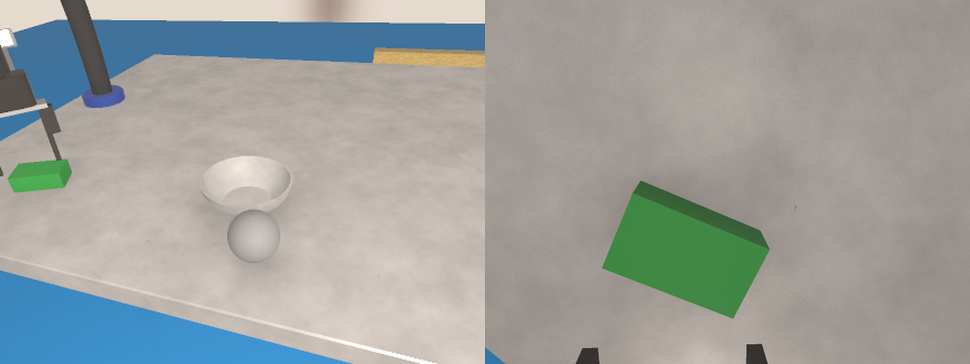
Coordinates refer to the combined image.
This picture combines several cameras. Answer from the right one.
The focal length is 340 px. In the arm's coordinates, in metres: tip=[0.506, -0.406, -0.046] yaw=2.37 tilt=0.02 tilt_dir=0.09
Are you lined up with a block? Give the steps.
Block: at (686, 250)
Going straight down, the gripper lands at: (678, 295)
Gap right in the image ≈ 0.006 m
Gap up in the image ≈ 0.040 m
Image right, in the arm's axes = (cos(yaw), sin(yaw)) = (cos(2.37), sin(2.37)) = (-0.717, 0.697)
Image up, in the arm's axes = (-sin(yaw), cos(yaw)) = (-0.697, -0.717)
Move = gap right · image right + gap up · image up = 0.006 · (-0.717, 0.697) + 0.040 · (-0.697, -0.717) = (-0.032, -0.024) m
Goal = tip + move = (0.506, -0.406) + (-0.032, -0.024) = (0.474, -0.430) m
Length of the move = √((-0.032)² + (-0.024)²) = 0.040 m
Lined up (within 0.02 m)? 0.040 ≥ 0.02, so no
